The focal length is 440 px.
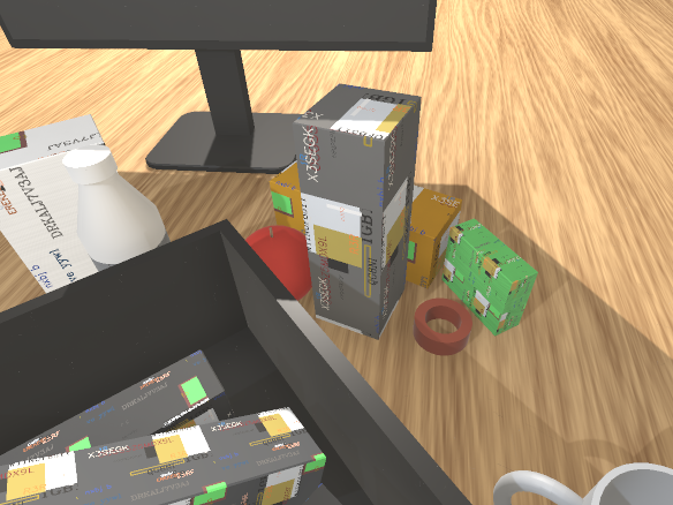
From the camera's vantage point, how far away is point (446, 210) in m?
0.429

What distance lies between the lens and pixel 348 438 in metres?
0.280

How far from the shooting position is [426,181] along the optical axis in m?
0.588

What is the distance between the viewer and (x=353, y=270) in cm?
35.6

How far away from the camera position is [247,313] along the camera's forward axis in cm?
39.1

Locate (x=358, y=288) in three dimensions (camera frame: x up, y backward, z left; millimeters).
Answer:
(-30, -368, -19)

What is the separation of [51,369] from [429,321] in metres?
0.307

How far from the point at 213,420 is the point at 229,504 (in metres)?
0.062

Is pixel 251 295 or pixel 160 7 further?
pixel 160 7

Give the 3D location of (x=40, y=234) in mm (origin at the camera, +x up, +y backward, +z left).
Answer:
(15, -382, 250)

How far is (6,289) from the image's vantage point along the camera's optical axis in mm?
474

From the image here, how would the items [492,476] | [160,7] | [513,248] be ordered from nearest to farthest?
[492,476] → [513,248] → [160,7]

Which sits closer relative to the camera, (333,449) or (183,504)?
(183,504)

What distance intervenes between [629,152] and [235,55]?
56.5 centimetres

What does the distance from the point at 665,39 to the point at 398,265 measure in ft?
3.217

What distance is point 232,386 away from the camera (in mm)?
372

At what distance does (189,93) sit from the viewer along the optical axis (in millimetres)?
834
